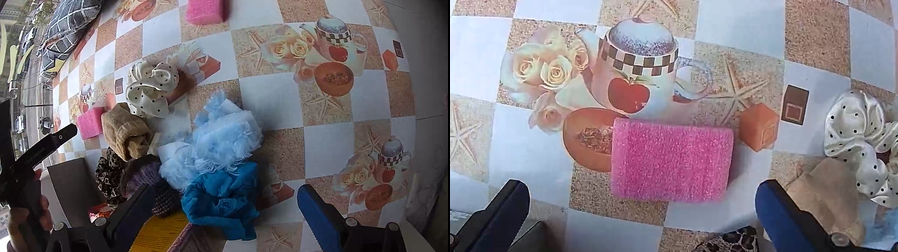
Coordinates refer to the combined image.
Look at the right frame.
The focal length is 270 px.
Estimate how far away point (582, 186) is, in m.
0.170
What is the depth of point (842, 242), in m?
0.058
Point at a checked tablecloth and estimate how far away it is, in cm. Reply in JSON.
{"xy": [741, 4], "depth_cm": 17.0}
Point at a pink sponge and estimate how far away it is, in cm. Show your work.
Location: (673, 159)
Edges: (611, 156), (728, 168)
Size in the image = sqrt((728 - 611)**2 + (168 - 156)**2) = 118 px
Real size ~ 6.7 cm
Depth = focal length * real size / size in the image = 270 * 6.7 / 118 = 15.3 cm
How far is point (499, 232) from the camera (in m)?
0.076
